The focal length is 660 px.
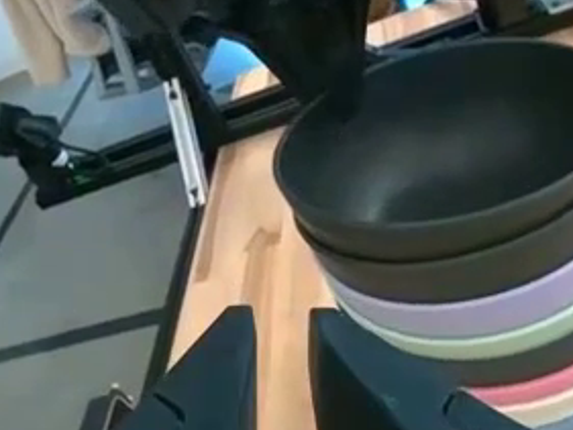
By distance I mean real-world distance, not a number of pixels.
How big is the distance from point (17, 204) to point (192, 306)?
275.4 centimetres

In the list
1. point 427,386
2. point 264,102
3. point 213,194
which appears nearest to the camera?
point 427,386

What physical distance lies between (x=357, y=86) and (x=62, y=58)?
206.8 cm

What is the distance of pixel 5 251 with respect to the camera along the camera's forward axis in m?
2.76

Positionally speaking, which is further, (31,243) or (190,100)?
(31,243)

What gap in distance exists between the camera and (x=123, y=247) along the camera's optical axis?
7.923 ft

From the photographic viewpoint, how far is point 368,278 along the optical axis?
0.27 m

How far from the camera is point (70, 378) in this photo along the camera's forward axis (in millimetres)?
1963

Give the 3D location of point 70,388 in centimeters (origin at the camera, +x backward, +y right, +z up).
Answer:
(-192.2, -64.6, -51.5)

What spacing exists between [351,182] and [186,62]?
0.47 meters

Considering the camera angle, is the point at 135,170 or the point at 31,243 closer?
the point at 135,170

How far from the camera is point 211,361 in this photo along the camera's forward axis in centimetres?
8.2

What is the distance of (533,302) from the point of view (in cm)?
25.9

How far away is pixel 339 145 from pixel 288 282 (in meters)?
0.26

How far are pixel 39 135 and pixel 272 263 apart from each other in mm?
397

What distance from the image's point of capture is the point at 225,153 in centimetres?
81.1

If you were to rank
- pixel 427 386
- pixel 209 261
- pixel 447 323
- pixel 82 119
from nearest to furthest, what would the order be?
pixel 427 386
pixel 447 323
pixel 209 261
pixel 82 119

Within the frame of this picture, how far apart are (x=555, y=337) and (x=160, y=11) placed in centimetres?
20.6

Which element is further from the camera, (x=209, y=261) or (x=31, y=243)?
(x=31, y=243)

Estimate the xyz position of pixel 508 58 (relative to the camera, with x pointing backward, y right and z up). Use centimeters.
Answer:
(-32.8, 10.6, 7.6)

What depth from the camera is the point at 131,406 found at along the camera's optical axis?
496mm

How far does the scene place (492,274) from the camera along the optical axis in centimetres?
25.2

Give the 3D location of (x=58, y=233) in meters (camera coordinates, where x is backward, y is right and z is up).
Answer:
(-2.695, -0.954, -0.075)
